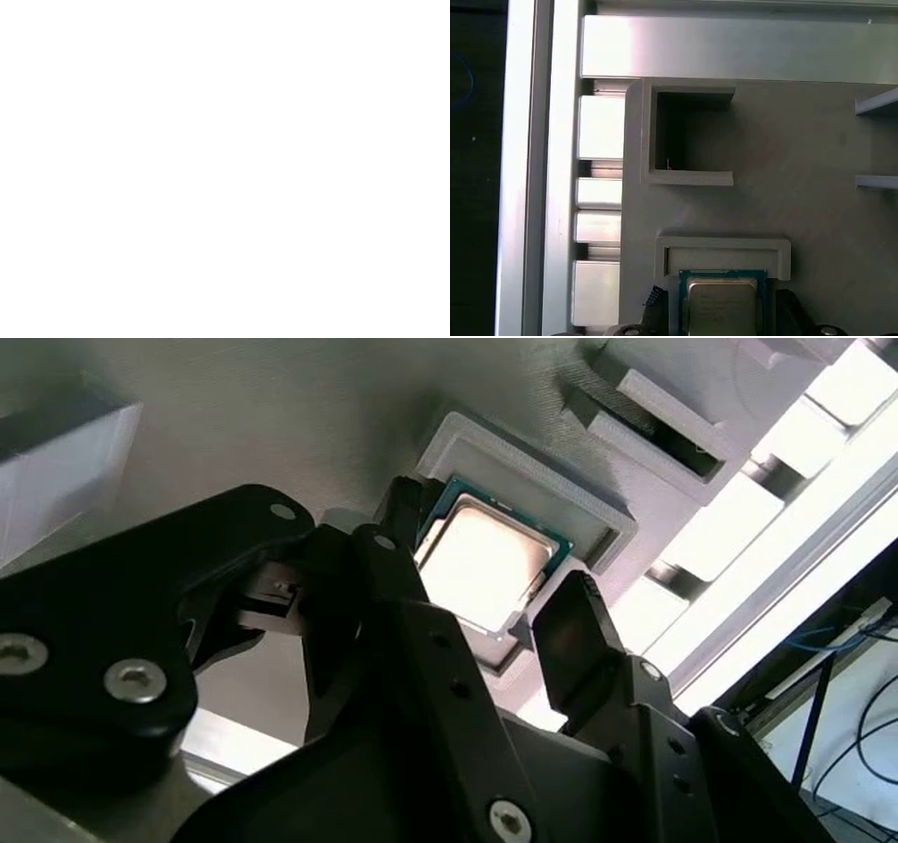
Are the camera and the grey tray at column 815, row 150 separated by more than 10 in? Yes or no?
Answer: No
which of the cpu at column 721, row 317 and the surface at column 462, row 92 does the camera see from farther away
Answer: The surface at column 462, row 92
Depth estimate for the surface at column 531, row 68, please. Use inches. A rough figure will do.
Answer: 7 in
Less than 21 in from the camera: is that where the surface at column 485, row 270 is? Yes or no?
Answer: No
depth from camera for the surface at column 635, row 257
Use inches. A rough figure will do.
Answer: 6 in
